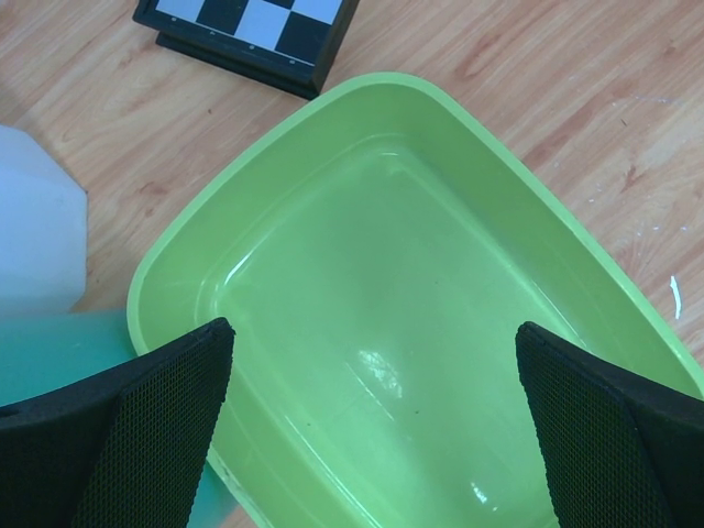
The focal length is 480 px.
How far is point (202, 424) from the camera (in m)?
0.123
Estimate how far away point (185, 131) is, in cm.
41.3
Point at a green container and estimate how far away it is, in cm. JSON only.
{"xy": [374, 242], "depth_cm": 39.3}
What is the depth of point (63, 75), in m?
0.426
